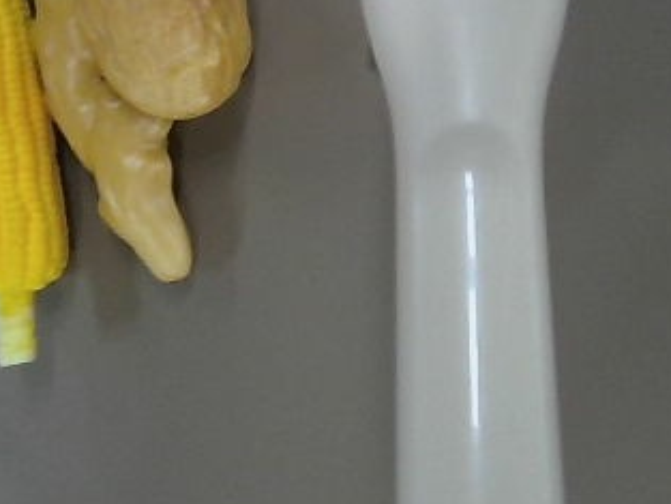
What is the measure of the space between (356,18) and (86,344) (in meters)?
0.189

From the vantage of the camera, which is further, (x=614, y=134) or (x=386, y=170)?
(x=386, y=170)

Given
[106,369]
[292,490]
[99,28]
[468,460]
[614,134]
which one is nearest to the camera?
[468,460]

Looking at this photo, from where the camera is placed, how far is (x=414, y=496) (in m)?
0.133

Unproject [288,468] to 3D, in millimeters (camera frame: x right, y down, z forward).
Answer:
(-19, 87, 412)

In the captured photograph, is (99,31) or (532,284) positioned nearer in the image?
(532,284)

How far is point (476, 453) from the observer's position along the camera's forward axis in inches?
5.08

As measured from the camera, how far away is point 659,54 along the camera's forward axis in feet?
1.079

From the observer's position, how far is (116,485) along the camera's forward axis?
450mm

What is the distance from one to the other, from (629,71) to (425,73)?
22.1 cm

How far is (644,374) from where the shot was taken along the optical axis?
34.6cm

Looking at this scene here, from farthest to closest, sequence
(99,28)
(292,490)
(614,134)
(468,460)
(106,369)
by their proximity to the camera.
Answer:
(106,369)
(292,490)
(99,28)
(614,134)
(468,460)

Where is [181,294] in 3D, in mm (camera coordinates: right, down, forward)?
(-64, 18, 424)

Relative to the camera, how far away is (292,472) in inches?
16.19

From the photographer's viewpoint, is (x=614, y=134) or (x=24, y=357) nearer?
(x=614, y=134)

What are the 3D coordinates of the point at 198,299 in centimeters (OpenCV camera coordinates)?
(-5.7, 1.9, 42.0)

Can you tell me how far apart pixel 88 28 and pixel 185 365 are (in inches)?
5.74

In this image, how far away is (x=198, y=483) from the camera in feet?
1.415

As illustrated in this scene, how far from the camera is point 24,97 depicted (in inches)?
16.16

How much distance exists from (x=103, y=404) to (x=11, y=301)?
0.202 ft

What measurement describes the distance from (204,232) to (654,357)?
0.186m

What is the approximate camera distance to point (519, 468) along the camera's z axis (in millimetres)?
129

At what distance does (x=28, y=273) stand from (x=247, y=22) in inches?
5.43
